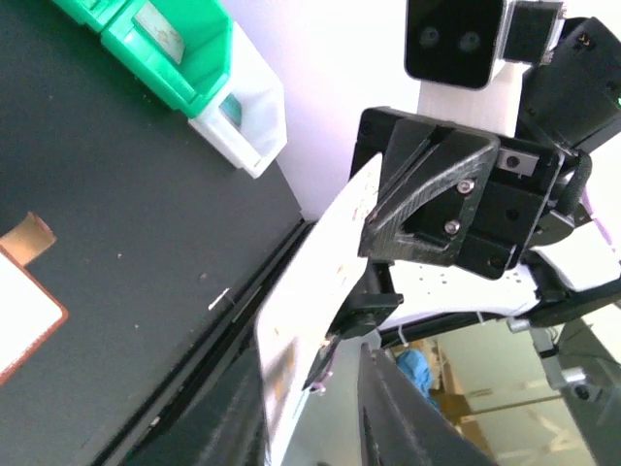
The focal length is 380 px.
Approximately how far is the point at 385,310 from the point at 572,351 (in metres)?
0.658

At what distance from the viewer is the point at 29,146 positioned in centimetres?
27.9

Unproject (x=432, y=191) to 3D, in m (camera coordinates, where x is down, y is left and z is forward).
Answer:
(-0.017, -0.048, 0.151)

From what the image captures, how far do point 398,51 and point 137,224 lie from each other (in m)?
0.520

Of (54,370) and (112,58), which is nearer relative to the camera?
(54,370)

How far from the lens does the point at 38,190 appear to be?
0.273 m

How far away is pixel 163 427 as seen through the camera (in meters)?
0.297

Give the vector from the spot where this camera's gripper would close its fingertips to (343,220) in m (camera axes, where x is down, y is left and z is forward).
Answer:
(-0.038, -0.010, 0.024)

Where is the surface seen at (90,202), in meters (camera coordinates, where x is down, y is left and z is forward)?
(-0.027, 0.180, 0.309)

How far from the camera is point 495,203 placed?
18.6cm

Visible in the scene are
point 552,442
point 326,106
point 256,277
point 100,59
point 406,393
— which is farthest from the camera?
point 552,442

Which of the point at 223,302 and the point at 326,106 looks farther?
the point at 326,106

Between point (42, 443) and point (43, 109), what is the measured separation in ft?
0.797

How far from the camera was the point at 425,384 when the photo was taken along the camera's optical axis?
0.790 m

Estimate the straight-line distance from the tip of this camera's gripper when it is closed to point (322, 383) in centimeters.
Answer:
45.9

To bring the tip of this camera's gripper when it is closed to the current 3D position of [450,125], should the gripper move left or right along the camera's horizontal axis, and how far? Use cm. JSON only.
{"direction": "right", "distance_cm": 6.5}

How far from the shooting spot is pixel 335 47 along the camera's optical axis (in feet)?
2.163

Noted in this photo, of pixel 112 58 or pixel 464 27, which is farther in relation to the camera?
pixel 112 58

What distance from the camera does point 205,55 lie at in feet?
1.610

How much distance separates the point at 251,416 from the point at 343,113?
67.3 cm

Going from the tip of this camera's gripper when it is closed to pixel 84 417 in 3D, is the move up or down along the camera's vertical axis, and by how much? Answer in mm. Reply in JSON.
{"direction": "down", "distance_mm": 87}

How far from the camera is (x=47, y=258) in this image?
26.3 cm

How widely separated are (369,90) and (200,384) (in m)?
0.549

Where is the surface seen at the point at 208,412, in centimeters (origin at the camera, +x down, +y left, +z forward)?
(2.8, 1.7, 6.1)

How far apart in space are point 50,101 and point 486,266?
34.8 centimetres

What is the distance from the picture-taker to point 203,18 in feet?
1.676

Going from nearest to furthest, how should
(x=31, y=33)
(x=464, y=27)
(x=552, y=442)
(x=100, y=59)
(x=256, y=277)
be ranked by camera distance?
(x=464, y=27), (x=31, y=33), (x=100, y=59), (x=256, y=277), (x=552, y=442)
